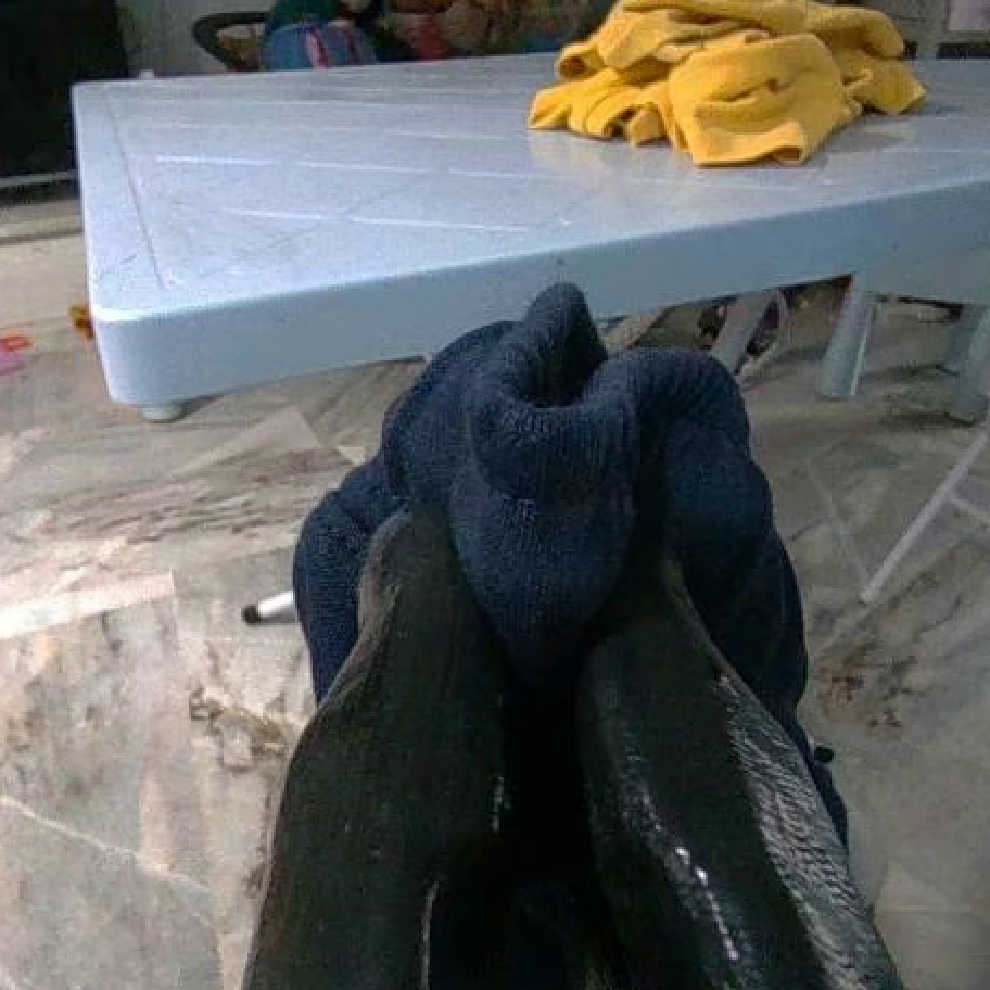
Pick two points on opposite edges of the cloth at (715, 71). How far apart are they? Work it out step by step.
Physical span ≈ 25.5 cm
Edge pixels: (559, 71), (908, 71)
Apparent span = 908 − 559 = 349 px
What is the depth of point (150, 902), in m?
0.904
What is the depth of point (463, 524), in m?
0.073
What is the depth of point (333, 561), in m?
0.120
